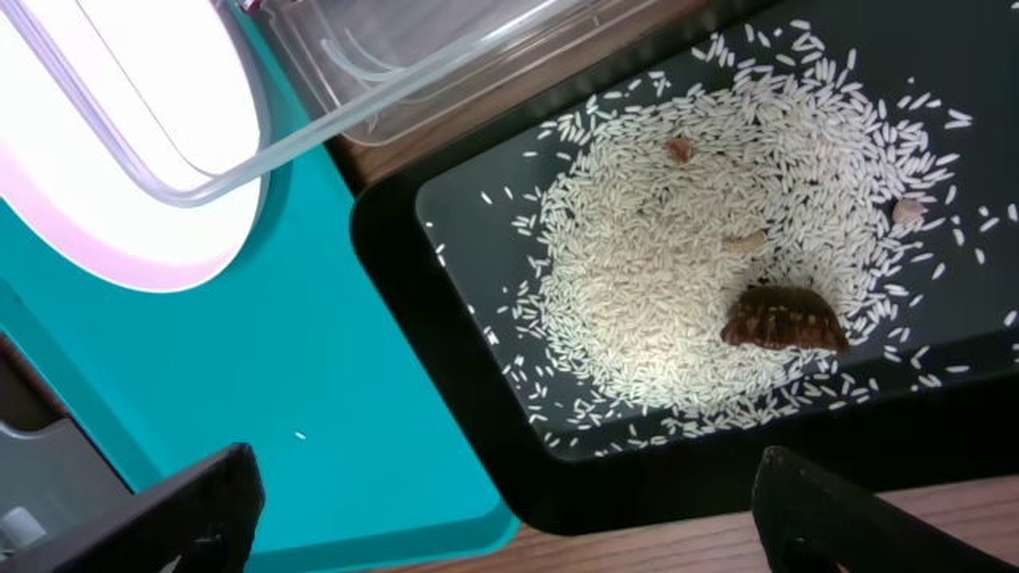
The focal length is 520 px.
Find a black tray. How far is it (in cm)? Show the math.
Pixel: (908, 440)
Edge pixels: (389, 303), (976, 221)
Size in pixels = sqrt((976 - 389)^2 + (303 - 221)^2) = 593 px
Real size ≈ 22.6 cm
Depth = focal length * real size / size in pixels = 520 * 22.6 / 593 = 19.8 cm
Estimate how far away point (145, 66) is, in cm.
24.5
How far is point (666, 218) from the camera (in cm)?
21.0
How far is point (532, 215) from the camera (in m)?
0.227
